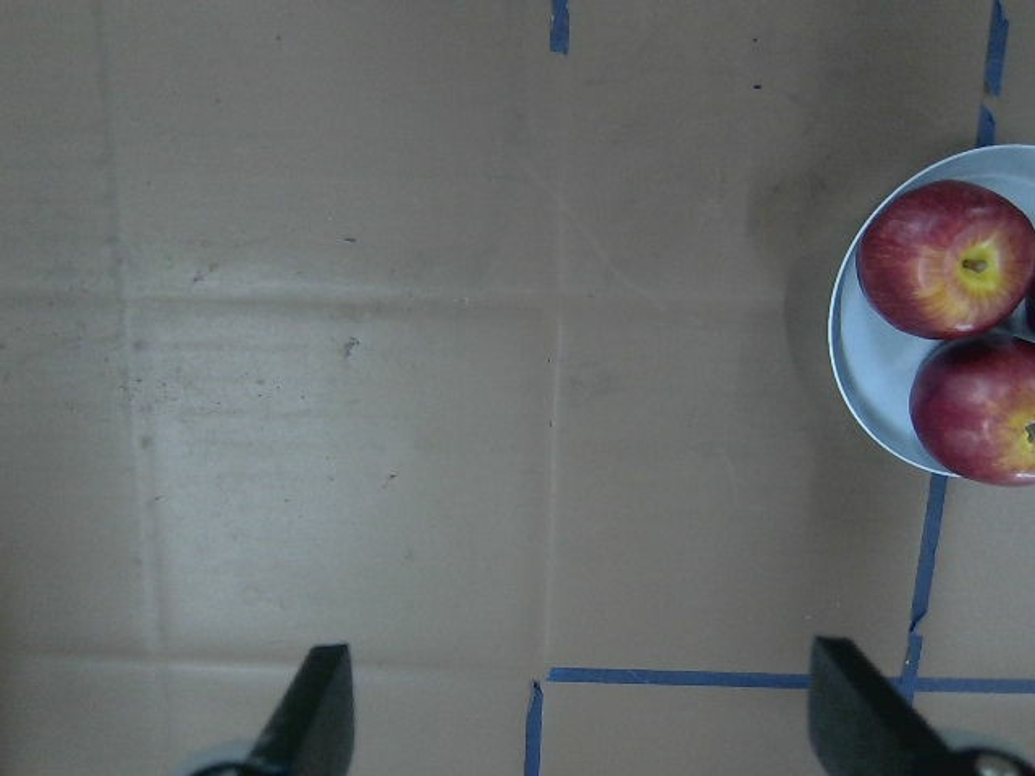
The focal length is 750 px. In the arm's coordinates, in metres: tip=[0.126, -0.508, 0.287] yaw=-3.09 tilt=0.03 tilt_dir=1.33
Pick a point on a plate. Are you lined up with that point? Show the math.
Plate: at (875, 359)
Spot straight below the gripper: (548, 423)
Error right in the image ≈ 0.187 m
Error up in the image ≈ 0.034 m
Image right, in the arm's axes = (cos(yaw), sin(yaw)) = (cos(-3.09), sin(-3.09)) = (-0.999, -0.052)
Image up, in the arm's axes = (-sin(yaw), cos(yaw)) = (0.052, -0.999)
Move = error right * image right + error up * image up = 0.187 * (-0.999, -0.052) + 0.034 * (0.052, -0.999) = (-0.185, -0.044) m
Goal = tip + move = (0.126, -0.508) + (-0.185, -0.044) = (-0.059, -0.552) m
Length of the move = sqrt((-0.185)^2 + (-0.044)^2) = 0.190 m
Lined up (within 0.02 m)? 0.190 >= 0.02, so no
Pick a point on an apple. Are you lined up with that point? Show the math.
Apple: at (946, 254)
Spot straight below the gripper: (548, 423)
Error right in the image ≈ 0.190 m
Error up in the image ≈ 0.090 m
Image right, in the arm's axes = (cos(yaw), sin(yaw)) = (cos(-3.09), sin(-3.09)) = (-0.999, -0.052)
Image up, in the arm's axes = (-sin(yaw), cos(yaw)) = (0.052, -0.999)
Move = error right * image right + error up * image up = 0.190 * (-0.999, -0.052) + 0.090 * (0.052, -0.999) = (-0.185, -0.100) m
Goal = tip + move = (0.126, -0.508) + (-0.185, -0.100) = (-0.059, -0.608) m
Length of the move = sqrt((-0.185)^2 + (-0.100)^2) = 0.210 m
Lined up (within 0.02 m)? 0.210 >= 0.02, so no
